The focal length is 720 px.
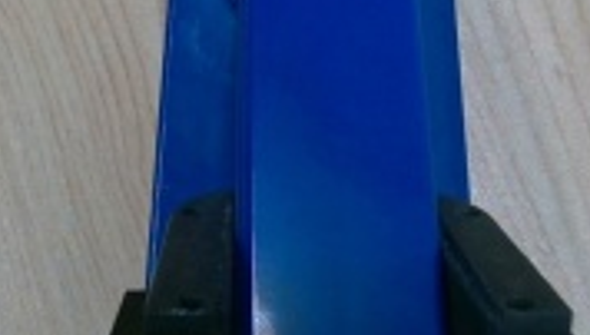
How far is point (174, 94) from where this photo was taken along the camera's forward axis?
11.1cm

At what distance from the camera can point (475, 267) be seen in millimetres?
80

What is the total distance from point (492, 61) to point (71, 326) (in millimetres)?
93

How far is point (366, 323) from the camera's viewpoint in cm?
8.1

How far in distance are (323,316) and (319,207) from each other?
0.042 ft

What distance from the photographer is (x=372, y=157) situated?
88 millimetres

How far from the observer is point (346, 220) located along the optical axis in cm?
8.5

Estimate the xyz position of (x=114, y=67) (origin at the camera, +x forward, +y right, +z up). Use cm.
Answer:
(13.7, -3.5, 1.9)

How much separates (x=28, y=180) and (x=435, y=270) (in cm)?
8.4

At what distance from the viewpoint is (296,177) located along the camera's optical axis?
0.086 metres

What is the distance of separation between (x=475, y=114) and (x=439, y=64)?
2.5 cm

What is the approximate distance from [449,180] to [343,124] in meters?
0.024

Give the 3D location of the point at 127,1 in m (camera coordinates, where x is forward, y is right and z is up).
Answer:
(0.138, -0.032, 0.032)

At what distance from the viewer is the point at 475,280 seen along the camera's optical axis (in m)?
0.079

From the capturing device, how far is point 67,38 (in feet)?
0.452

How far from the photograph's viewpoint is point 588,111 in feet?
0.445

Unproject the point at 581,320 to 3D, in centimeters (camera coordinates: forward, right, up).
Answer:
(13.1, 5.1, -2.8)
